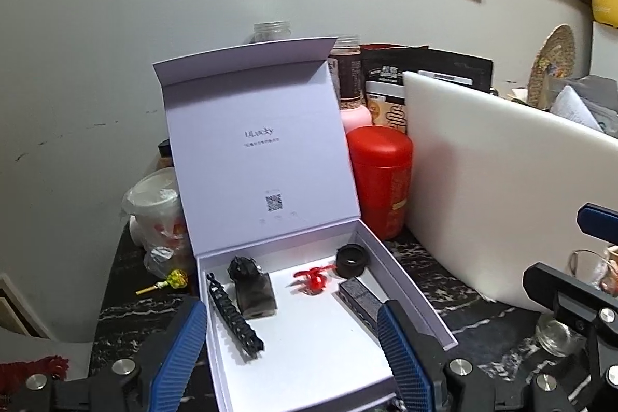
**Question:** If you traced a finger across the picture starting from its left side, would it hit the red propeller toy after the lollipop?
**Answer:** yes

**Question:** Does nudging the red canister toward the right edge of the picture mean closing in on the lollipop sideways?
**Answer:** no

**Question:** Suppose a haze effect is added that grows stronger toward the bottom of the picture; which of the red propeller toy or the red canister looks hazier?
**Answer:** the red propeller toy

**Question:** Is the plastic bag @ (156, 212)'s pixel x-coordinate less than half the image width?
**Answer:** yes

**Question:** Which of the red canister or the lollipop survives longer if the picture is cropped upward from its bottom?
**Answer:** the red canister

